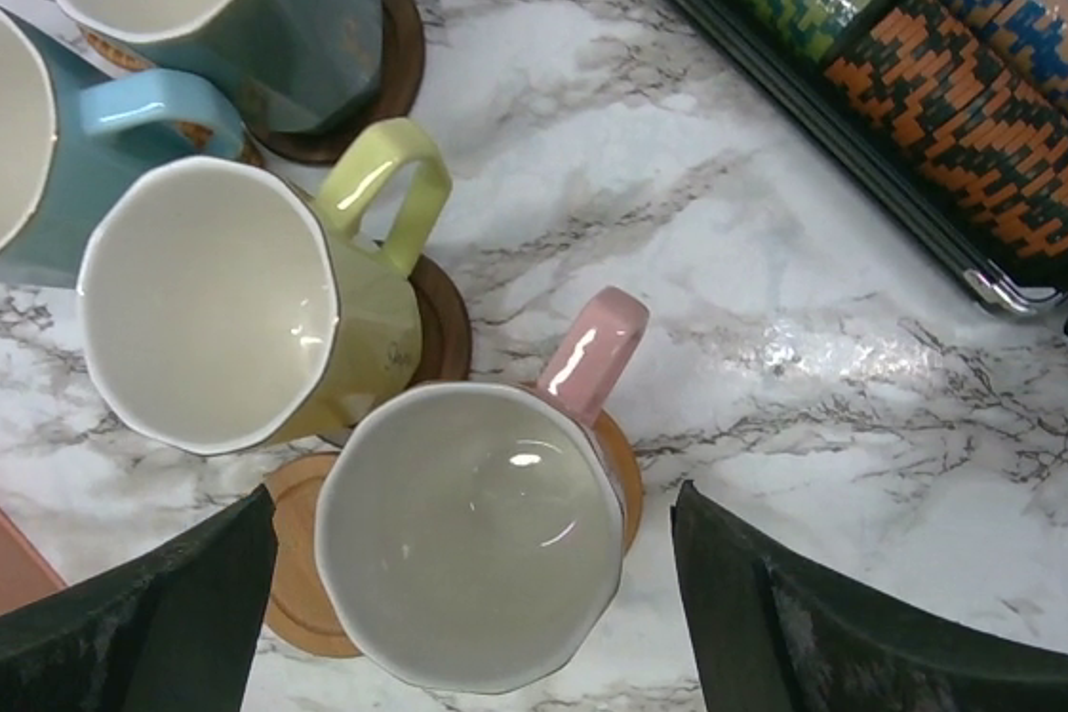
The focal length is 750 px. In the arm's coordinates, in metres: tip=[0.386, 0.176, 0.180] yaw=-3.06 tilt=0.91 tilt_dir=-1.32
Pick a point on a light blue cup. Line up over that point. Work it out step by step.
Light blue cup: at (18, 143)
Going straight down, the gripper lands at: (570, 470)
Offset right in the picture ~ -0.175 m
Offset up in the picture ~ 0.116 m
Picture right, in the arm's axes = (cos(yaw), sin(yaw)) = (cos(-3.06), sin(-3.06)) = (-0.997, -0.082)
Picture up, in the arm's axes = (-sin(yaw), cos(yaw)) = (0.082, -0.997)
Move = offset right * picture right + offset up * picture up = -0.175 * (-0.997, -0.082) + 0.116 * (0.082, -0.997) = (0.184, -0.101) m
New position = tip + move = (0.386, 0.176) + (0.184, -0.101) = (0.570, 0.075) m
Length of the move = sqrt(0.184**2 + (-0.101)**2) = 0.210 m
Lined up to begin with (within 0.02 m)? 0.210 >= 0.02, so no
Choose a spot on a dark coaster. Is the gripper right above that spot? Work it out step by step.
Dark coaster: at (404, 58)
Going straight down, the gripper lands at: (570, 470)
Offset right in the picture ~ -0.066 m
Offset up in the picture ~ 0.173 m
Picture right, in the arm's axes = (cos(yaw), sin(yaw)) = (cos(-3.06), sin(-3.06)) = (-0.997, -0.082)
Picture up, in the arm's axes = (-sin(yaw), cos(yaw)) = (0.082, -0.997)
Move = offset right * picture right + offset up * picture up = -0.066 * (-0.997, -0.082) + 0.173 * (0.082, -0.997) = (0.080, -0.167) m
New position = tip + move = (0.386, 0.176) + (0.080, -0.167) = (0.466, 0.009) m
Length of the move = sqrt(0.080**2 + (-0.167)**2) = 0.185 m
Lined up (within 0.02 m)? 0.185 >= 0.02, so no
